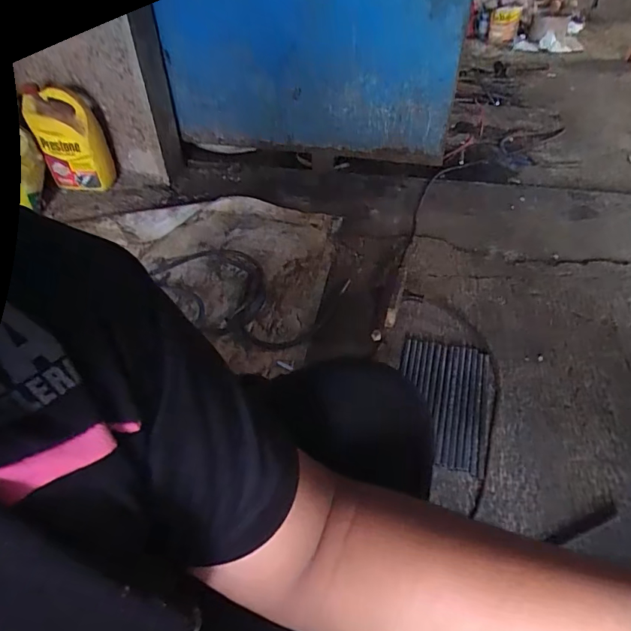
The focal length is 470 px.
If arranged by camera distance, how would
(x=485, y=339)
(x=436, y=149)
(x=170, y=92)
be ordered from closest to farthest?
1. (x=485, y=339)
2. (x=436, y=149)
3. (x=170, y=92)

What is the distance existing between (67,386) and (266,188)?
5.018 feet

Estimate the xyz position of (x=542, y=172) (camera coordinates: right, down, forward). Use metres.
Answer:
(0.767, -0.483, 1.562)

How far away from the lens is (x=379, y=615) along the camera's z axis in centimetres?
27.7

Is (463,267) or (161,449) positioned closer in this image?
(161,449)

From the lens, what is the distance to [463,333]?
104.4 cm

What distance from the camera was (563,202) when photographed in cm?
140.5

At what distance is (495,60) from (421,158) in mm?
1479

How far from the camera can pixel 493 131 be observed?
69.54 inches

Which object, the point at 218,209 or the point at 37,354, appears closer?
the point at 37,354

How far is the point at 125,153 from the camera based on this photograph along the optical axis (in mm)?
1526

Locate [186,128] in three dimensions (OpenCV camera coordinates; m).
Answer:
(-0.454, -0.660, 1.646)

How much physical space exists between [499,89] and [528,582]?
2.282 meters

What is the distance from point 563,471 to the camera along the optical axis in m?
0.803

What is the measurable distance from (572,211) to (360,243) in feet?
2.226

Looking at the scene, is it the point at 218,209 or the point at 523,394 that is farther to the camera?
the point at 218,209

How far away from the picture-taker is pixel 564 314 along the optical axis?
3.465 ft

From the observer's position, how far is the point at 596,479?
2.611 feet

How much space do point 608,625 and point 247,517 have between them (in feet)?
0.622

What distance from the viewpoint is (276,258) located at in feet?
4.179

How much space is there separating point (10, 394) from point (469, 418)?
0.824 meters

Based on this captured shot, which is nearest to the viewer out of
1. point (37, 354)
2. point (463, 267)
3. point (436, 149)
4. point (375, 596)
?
point (37, 354)

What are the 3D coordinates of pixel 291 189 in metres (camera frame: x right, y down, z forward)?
(-0.080, -0.416, 1.538)
